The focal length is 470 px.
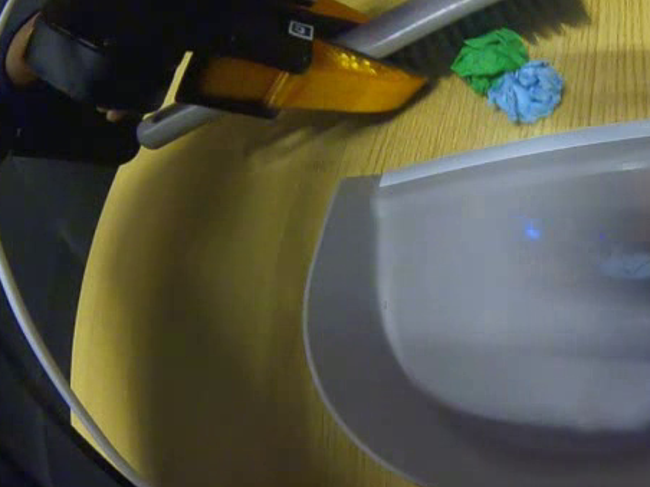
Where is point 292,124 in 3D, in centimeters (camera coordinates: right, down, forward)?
(-2.8, -9.1, 31.1)

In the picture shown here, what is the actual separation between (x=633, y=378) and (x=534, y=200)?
0.085 meters

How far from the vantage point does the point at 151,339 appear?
352 mm

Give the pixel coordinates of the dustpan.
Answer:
[587, 290]

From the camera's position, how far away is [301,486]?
8.55 inches

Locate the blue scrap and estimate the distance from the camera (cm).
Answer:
(528, 91), 19.3 cm

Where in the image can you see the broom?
(460,10)

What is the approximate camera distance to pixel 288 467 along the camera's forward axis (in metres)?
0.226

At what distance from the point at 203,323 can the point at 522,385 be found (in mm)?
224

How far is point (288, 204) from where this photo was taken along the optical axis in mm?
284

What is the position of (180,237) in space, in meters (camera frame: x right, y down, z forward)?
(-0.119, -0.007, 0.360)

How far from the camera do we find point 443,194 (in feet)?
0.621

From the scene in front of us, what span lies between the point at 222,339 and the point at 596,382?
8.90 inches

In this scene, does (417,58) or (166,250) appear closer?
(417,58)

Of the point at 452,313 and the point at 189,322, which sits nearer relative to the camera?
the point at 452,313

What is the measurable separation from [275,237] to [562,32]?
210 mm

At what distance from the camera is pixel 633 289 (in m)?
0.129

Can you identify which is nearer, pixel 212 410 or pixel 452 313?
pixel 452 313

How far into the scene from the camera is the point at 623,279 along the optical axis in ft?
0.436

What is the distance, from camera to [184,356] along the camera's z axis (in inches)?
12.36
